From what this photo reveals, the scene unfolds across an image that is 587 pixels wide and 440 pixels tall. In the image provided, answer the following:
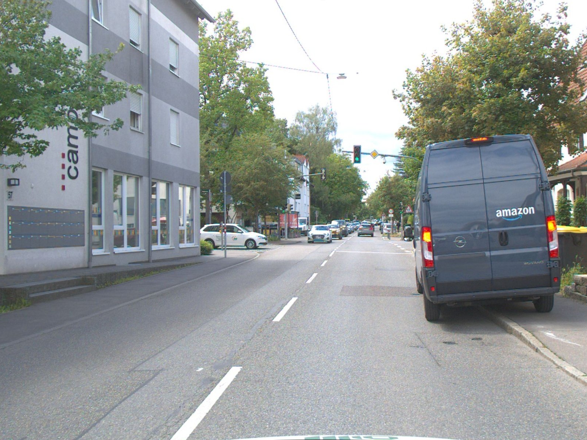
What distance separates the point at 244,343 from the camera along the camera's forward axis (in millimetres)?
7854

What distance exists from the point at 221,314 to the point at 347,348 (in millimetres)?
3788

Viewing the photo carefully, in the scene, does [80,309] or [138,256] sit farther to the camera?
[138,256]

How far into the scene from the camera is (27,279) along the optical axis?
14.5 metres

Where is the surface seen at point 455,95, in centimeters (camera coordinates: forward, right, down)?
(1868, 518, -379)

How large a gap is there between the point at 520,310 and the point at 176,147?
18400 millimetres

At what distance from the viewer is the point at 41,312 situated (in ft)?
37.2

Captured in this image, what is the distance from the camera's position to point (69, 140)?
1739 cm

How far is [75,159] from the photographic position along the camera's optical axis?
17.7m

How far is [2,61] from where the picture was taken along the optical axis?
31.3 feet

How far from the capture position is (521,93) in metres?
19.8

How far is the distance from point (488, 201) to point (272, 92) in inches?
1939

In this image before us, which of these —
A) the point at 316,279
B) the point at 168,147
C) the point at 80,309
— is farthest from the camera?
the point at 168,147

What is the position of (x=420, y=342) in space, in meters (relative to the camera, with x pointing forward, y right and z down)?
(7.86, 1.71, 1.56)

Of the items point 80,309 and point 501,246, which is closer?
point 501,246

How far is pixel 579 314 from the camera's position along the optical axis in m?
8.69

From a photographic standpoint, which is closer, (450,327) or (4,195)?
(450,327)

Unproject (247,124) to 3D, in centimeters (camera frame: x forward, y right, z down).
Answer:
(5489, -426, -843)

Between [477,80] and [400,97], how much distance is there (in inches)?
119

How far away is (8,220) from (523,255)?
12.0 meters

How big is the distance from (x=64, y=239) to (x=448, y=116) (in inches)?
490

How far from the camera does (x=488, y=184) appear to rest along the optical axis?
8.64 m

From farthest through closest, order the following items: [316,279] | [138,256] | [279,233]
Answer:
[279,233], [138,256], [316,279]
